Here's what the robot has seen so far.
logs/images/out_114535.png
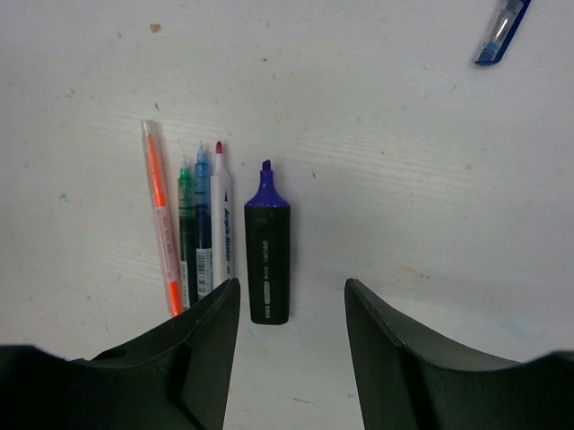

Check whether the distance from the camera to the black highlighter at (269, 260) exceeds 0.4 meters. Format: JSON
{"value": false}
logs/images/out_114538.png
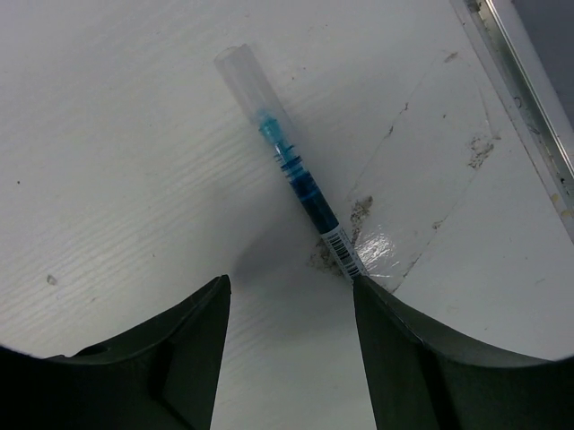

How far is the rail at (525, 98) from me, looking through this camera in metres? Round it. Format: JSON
{"value_m": 0.16}
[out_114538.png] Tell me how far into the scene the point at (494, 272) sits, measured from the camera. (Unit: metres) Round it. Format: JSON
{"value_m": 0.17}
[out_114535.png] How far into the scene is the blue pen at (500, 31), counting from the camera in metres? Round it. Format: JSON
{"value_m": 0.19}
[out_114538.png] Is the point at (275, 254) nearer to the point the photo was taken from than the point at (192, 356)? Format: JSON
{"value": false}
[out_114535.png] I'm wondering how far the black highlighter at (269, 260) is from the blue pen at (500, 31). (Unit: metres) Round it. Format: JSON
{"value_m": 0.18}
